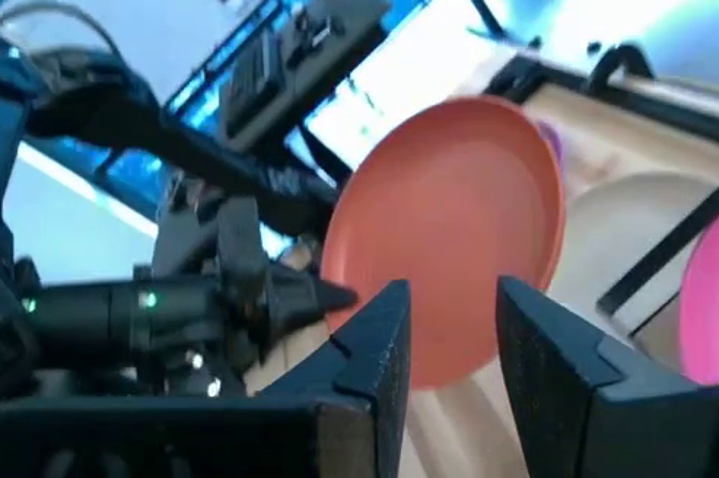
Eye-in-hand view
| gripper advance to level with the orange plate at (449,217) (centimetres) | 22.5 |
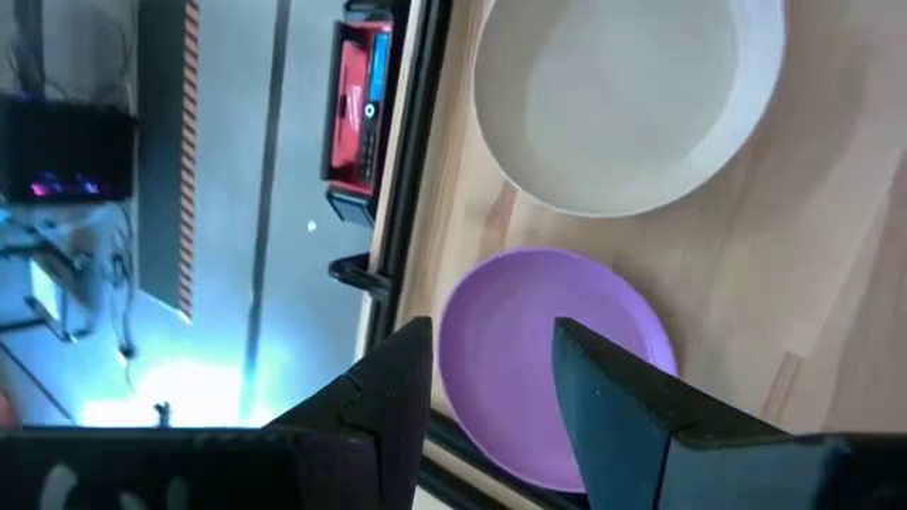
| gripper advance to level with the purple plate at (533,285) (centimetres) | 24.9 |
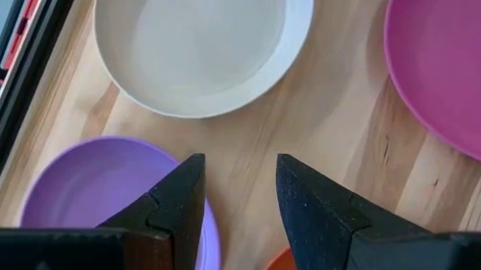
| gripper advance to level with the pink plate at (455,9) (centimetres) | 16.5 |
